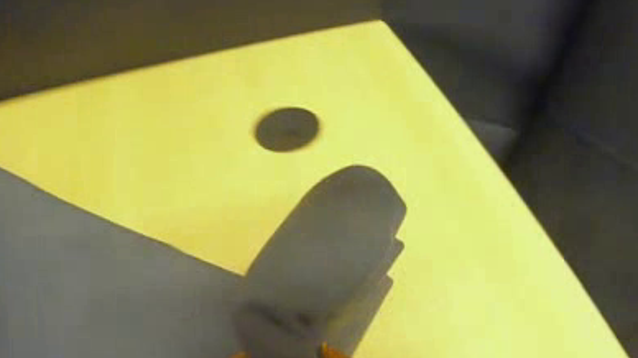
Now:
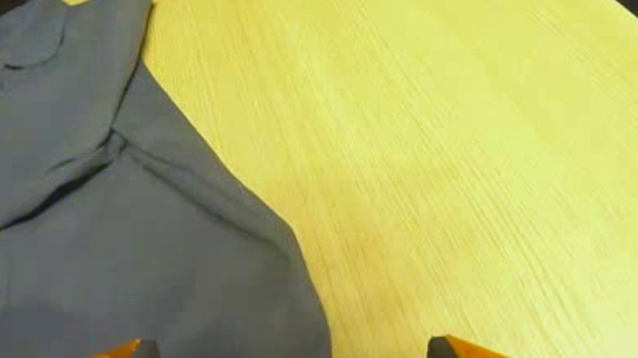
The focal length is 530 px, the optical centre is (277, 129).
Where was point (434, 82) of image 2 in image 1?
out of view
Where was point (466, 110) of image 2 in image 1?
out of view
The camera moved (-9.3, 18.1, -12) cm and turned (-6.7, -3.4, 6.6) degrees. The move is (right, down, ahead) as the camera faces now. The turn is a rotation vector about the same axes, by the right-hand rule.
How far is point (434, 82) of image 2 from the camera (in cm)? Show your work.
In image 1: out of view, so can't triangulate
Depth by eye ≈ 36.2 cm
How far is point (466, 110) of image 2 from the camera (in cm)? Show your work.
In image 1: out of view, so can't triangulate
Depth by eye ≈ 33.6 cm
